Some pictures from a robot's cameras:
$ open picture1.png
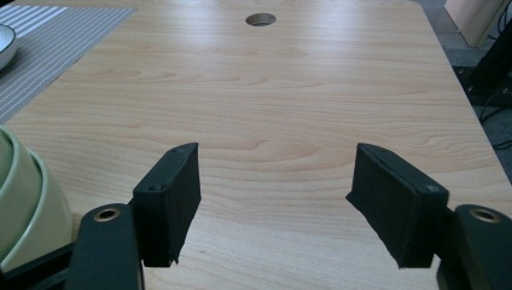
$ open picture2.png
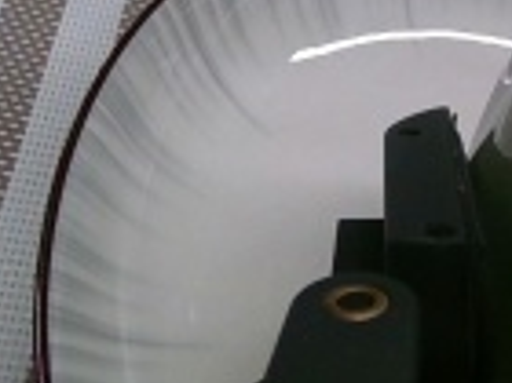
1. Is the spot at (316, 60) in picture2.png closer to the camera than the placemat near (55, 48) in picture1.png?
Yes
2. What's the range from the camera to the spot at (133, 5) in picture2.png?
17.8 centimeters
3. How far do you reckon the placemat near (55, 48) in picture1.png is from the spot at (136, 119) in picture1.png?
24.7 centimeters
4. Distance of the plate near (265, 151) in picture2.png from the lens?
15.6 centimeters
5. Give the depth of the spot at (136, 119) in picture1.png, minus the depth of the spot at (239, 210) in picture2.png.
13.5 centimeters
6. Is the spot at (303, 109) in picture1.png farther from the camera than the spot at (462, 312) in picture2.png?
Yes
